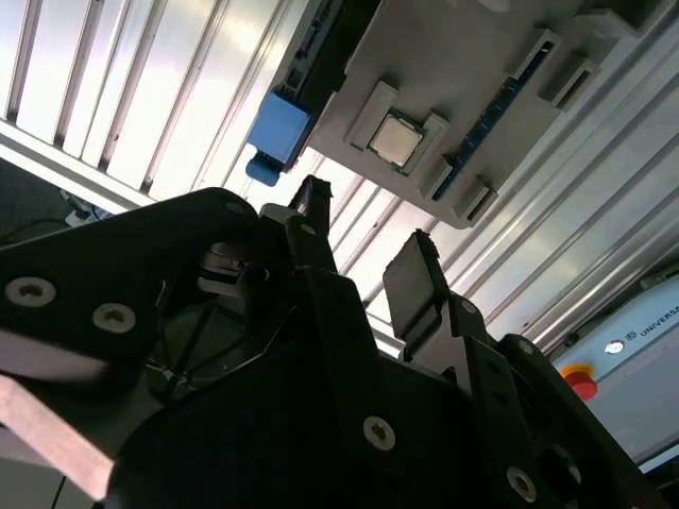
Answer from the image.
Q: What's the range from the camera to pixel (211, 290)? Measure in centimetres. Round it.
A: 10 cm.
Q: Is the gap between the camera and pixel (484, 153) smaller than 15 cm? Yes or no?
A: No.
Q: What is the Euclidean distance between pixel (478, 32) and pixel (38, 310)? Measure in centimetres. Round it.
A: 33 cm.
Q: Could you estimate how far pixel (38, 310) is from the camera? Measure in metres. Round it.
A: 0.06 m.
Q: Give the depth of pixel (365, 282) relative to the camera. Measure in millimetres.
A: 427 mm.
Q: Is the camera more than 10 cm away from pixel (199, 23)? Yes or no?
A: Yes.
